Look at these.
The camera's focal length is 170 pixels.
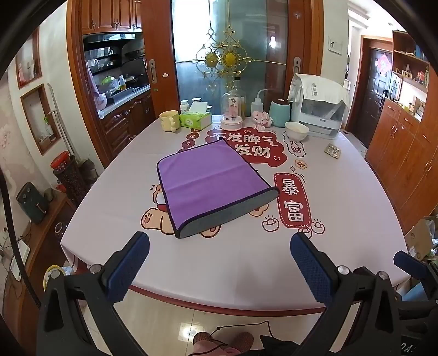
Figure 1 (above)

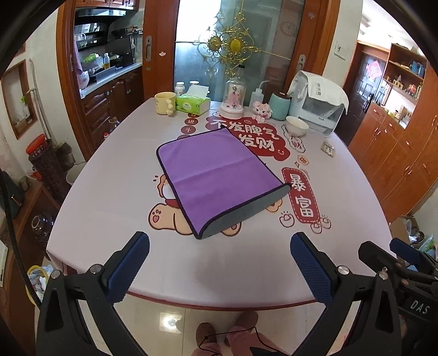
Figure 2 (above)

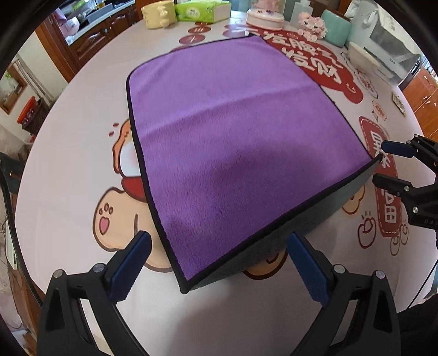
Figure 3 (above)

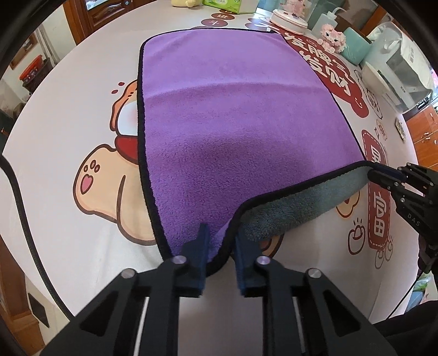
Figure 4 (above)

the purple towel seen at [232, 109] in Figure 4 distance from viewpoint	16.2 centimeters
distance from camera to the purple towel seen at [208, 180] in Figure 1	50.6 centimeters
